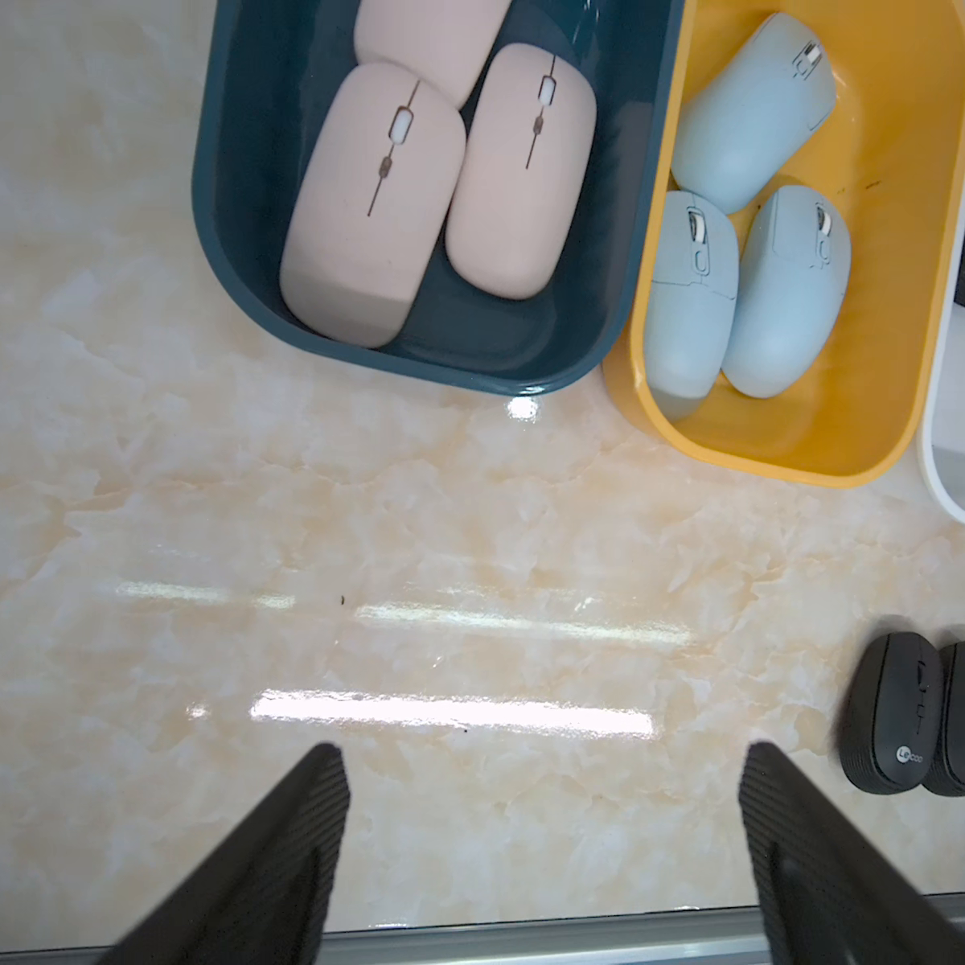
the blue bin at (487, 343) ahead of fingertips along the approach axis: 8.2 in
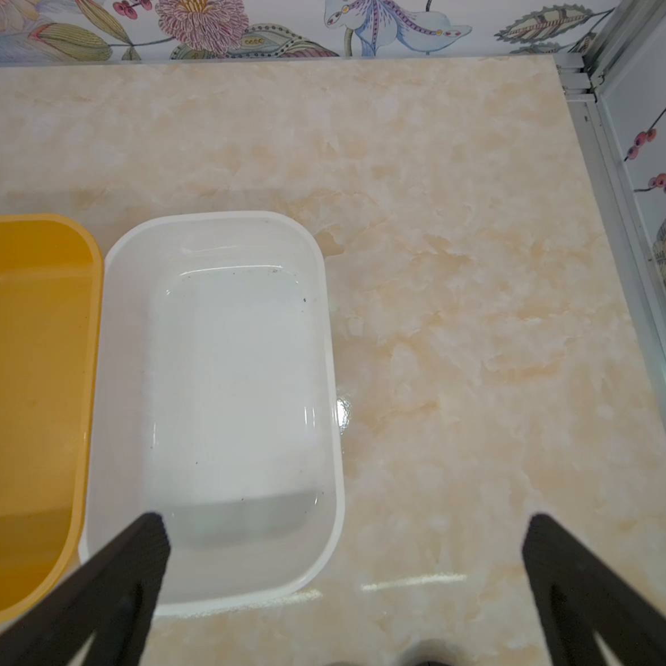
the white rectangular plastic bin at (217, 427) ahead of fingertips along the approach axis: 7.1 in
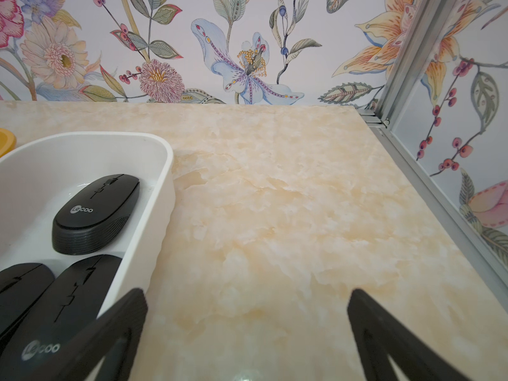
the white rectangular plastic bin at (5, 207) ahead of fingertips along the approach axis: 4.3 in
